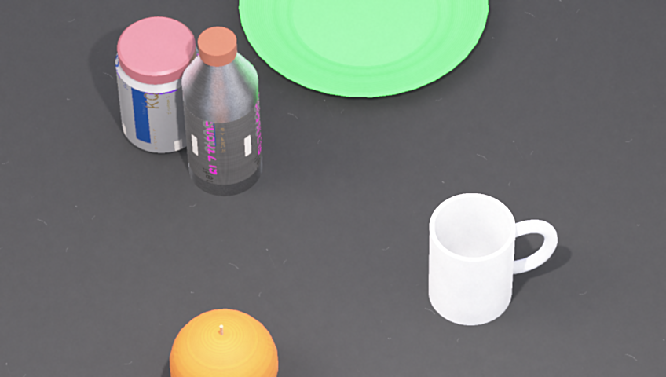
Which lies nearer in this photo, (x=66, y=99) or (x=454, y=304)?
(x=454, y=304)

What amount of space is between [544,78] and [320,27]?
197 millimetres

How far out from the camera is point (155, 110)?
239.5 cm

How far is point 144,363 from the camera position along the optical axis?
231.4 cm

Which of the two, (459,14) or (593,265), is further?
(459,14)

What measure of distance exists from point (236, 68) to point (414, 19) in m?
0.254

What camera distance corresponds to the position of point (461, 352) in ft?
7.599

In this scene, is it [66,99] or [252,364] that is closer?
[252,364]

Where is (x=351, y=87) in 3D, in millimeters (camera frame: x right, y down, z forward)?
(15, -84, 2467)

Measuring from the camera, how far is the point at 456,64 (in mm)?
2477

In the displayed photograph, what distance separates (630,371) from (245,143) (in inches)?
14.04

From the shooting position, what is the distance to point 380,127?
2.459m

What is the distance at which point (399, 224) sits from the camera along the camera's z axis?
7.860 feet

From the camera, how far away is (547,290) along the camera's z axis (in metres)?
2.353

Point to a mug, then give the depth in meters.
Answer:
(478, 257), 2.365 meters

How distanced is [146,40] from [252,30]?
0.146 meters

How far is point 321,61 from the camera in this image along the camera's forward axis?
2.496 m

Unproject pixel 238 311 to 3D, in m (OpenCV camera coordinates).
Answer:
(-0.072, 0.094, 2.266)
